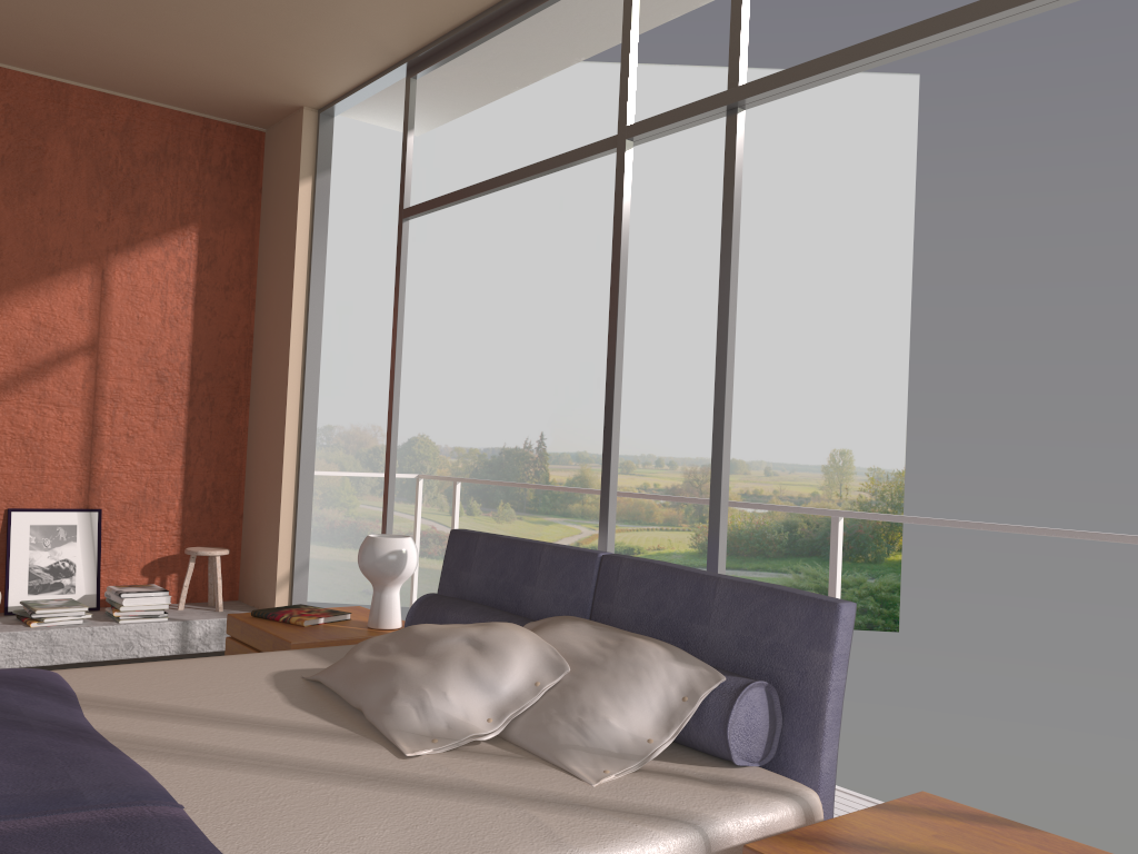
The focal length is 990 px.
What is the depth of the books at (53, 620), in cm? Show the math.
Edge pixels: (15, 615), (91, 618)
Real size ≈ 39.0 cm
Size in the image = √((91 - 15)² + (618 - 615)²) = 76 px
Distance = focal length · real size / size in the image = 990 · 39.0 / 76 = 508.0 cm
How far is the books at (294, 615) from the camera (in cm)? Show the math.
Edge pixels: (251, 615), (350, 615)
Real size ≈ 38.1 cm
Size in the image = 350 - 251 = 99 px
Distance = focal length · real size / size in the image = 990 · 38.1 / 99 = 381.0 cm
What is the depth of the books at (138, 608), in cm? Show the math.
Edge pixels: (107, 602), (169, 605)
Real size ≈ 33.4 cm
Size in the image = √((169 - 107)² + (605 - 602)²) = 62 px
Distance = focal length · real size / size in the image = 990 · 33.4 / 62 = 533.3 cm
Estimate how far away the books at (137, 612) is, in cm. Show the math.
Edge pixels: (108, 610), (167, 612)
Real size ≈ 31.1 cm
Size in the image = √((167 - 108)² + (612 - 610)²) = 59 px
Distance = focal length · real size / size in the image = 990 · 31.1 / 59 = 521.8 cm
